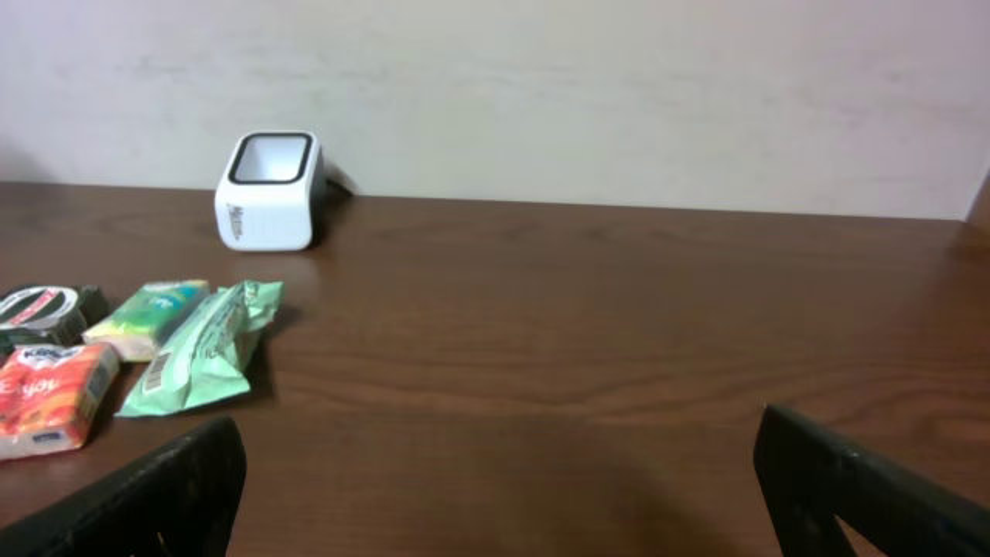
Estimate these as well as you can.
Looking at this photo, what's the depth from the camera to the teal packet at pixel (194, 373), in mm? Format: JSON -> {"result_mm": 298}
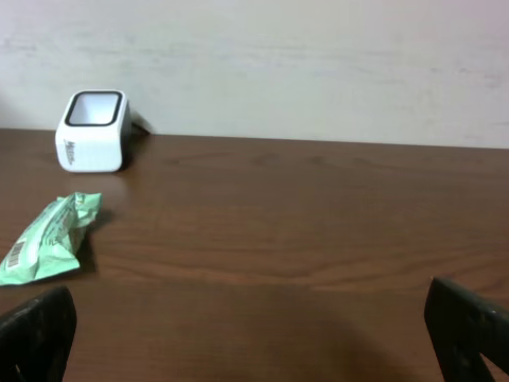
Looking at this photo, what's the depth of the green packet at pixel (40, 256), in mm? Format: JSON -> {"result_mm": 298}
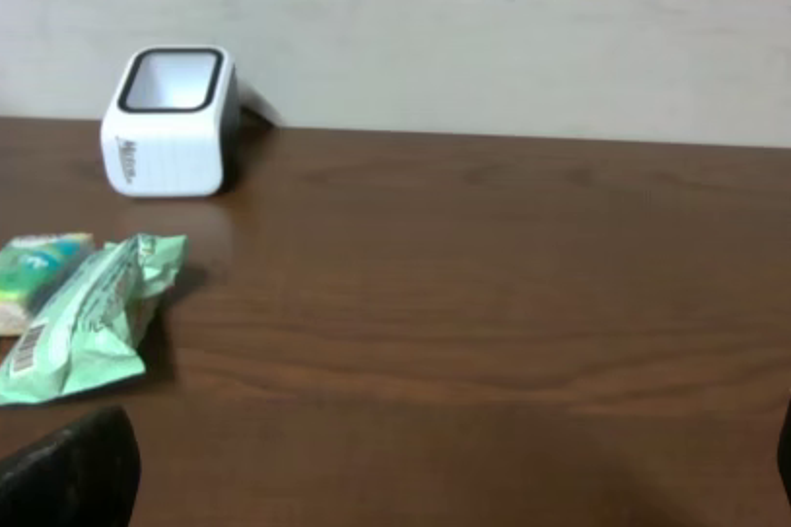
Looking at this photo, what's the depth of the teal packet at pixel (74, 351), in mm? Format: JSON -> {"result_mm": 298}
